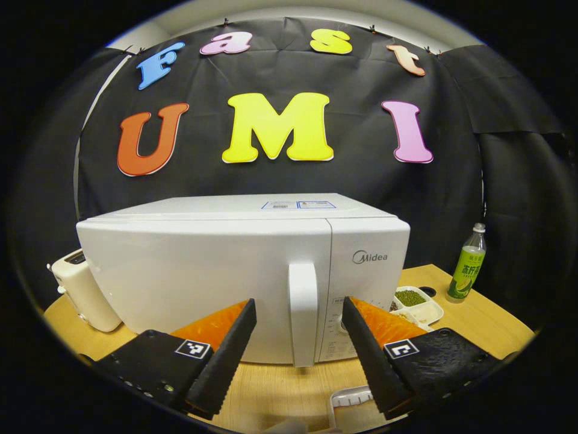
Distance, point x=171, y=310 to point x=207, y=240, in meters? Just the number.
0.110
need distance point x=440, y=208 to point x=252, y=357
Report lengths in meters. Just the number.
0.698
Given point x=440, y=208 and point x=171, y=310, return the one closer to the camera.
point x=171, y=310
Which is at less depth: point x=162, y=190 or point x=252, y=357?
point x=252, y=357
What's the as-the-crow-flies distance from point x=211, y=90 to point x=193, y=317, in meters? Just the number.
0.702
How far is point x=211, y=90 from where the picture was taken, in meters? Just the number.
0.477
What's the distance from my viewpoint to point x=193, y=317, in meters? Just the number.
0.149
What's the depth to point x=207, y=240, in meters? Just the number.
0.131
